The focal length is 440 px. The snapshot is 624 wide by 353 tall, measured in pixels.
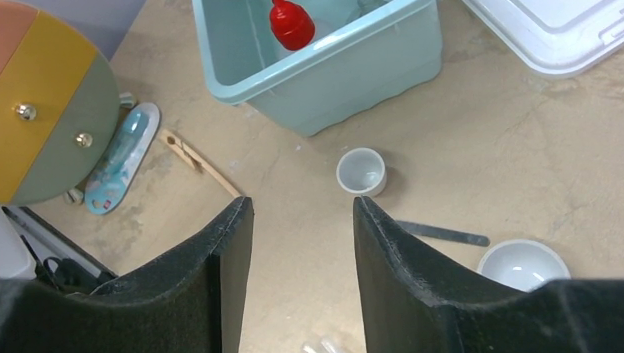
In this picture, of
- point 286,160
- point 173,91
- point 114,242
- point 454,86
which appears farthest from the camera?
point 173,91

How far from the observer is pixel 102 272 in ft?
1.775

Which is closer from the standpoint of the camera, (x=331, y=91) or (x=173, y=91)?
(x=331, y=91)

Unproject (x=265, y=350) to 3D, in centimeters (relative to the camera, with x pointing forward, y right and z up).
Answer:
(42.1, -4.5, -16.7)

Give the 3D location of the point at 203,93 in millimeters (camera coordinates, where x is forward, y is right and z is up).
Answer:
(576, -145, 111)

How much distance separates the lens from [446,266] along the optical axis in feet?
0.288

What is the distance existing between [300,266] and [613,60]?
0.340m

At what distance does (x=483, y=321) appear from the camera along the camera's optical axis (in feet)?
0.153

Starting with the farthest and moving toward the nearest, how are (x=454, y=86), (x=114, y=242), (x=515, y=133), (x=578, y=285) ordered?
(x=114, y=242) > (x=454, y=86) > (x=515, y=133) > (x=578, y=285)

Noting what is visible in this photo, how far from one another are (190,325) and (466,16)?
462 mm

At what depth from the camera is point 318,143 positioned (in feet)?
1.556

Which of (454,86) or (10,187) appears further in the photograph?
(10,187)

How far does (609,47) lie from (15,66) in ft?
1.957

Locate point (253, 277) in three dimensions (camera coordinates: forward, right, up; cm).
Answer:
(45.3, -6.1, -10.4)

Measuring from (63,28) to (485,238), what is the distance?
0.516 meters

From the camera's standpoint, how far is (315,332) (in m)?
0.407

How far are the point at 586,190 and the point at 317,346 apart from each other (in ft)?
0.871

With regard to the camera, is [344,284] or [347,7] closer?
[344,284]

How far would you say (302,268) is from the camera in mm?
434

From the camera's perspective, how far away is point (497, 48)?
42.4cm

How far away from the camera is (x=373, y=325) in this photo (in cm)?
10.7

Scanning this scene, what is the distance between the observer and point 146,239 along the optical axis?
53.2cm

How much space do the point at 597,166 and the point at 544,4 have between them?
16.3 centimetres
